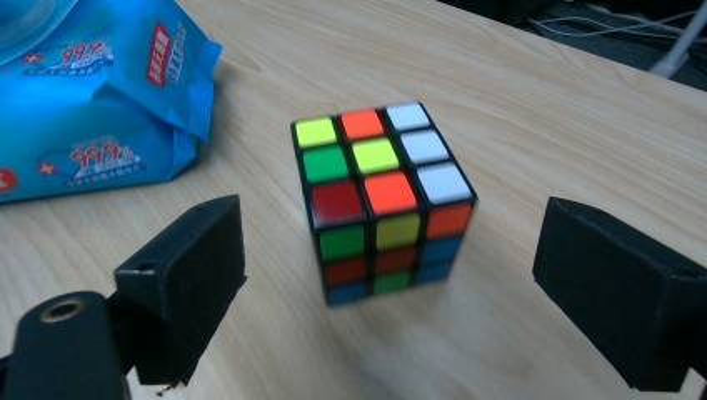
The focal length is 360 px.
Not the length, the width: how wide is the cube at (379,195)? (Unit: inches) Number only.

2.1

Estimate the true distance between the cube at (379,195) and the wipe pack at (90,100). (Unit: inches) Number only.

5.3

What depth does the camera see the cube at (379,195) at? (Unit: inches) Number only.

4.6

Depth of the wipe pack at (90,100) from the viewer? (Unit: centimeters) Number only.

15.6

